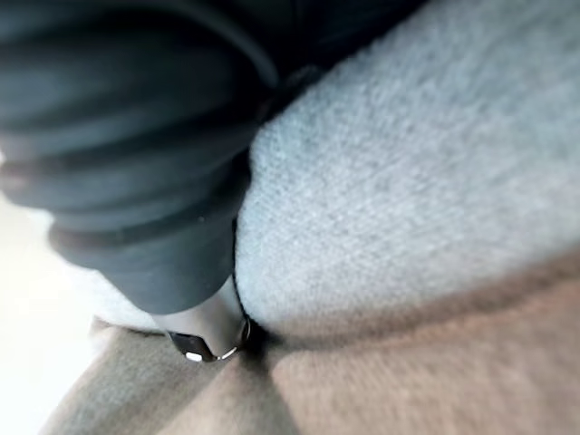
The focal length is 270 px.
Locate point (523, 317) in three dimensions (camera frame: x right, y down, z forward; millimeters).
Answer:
(74, 28, 84)

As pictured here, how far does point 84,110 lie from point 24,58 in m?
0.02

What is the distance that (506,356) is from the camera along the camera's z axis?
0.08 metres

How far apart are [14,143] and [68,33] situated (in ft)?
0.15

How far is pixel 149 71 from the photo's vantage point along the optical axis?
8.9cm

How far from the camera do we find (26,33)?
0.07 meters

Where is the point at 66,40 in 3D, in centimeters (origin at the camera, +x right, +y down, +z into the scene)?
(-6.3, -5.4, 7.7)

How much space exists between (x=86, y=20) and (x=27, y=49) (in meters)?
0.02

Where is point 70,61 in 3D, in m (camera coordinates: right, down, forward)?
(-0.063, -0.049, 0.080)

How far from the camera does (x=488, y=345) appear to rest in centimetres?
8.6

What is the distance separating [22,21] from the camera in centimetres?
8.0

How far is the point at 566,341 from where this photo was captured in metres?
0.07

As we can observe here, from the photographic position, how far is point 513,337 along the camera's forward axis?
0.261 ft

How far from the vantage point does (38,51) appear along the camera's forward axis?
0.251 ft

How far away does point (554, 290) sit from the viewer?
83 mm

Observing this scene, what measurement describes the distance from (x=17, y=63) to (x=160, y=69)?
0.129 feet
